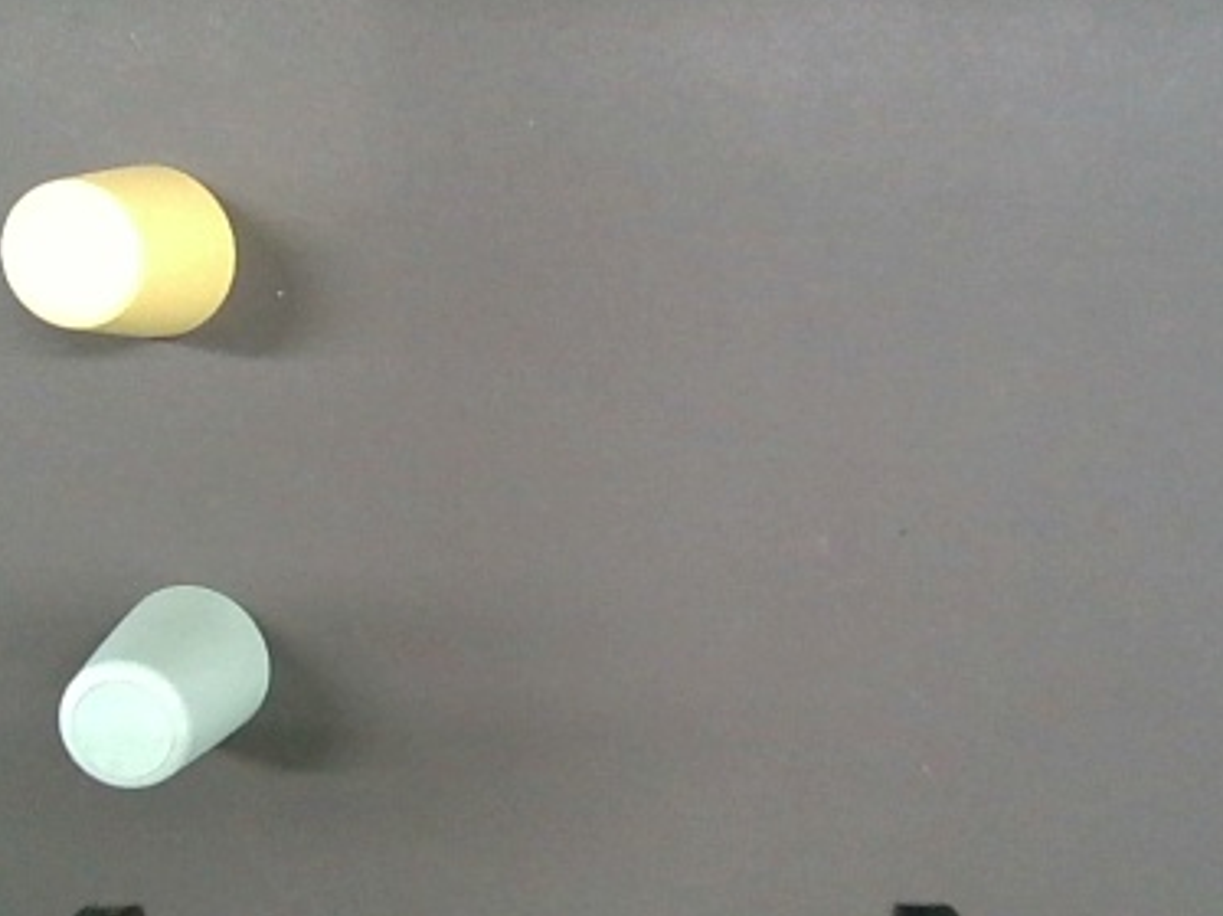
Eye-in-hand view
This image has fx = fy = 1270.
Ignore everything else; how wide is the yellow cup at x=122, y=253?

About 6.8 cm

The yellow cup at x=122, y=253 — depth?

About 48.1 cm

